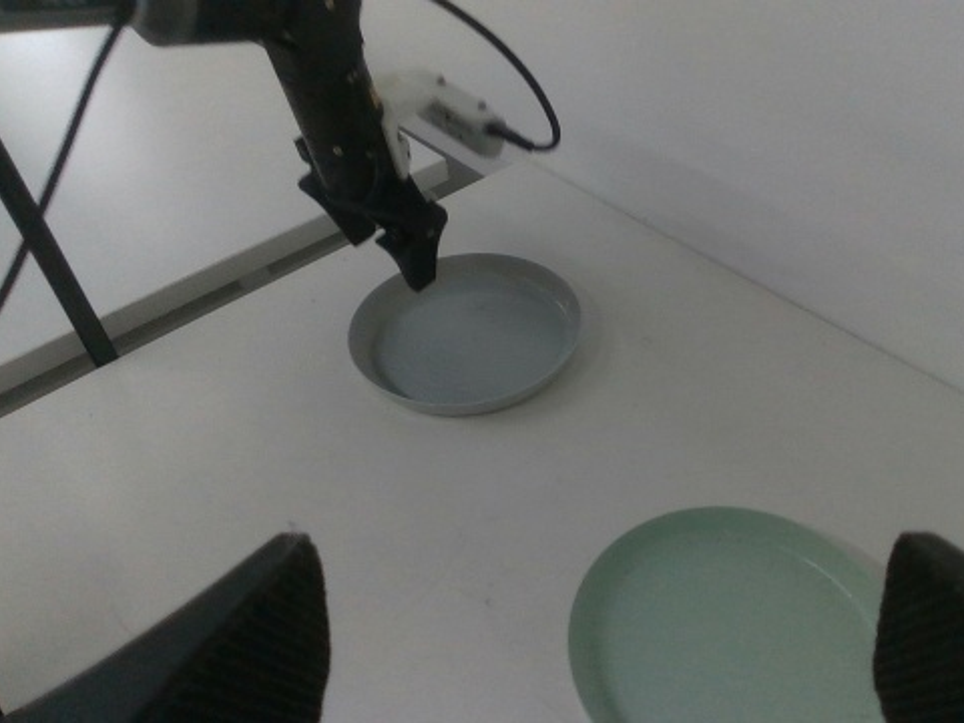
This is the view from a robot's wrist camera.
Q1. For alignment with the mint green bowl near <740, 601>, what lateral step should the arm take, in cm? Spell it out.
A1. Ten centimetres to the right

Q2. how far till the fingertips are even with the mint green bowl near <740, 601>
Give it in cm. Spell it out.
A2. Thirty-five centimetres

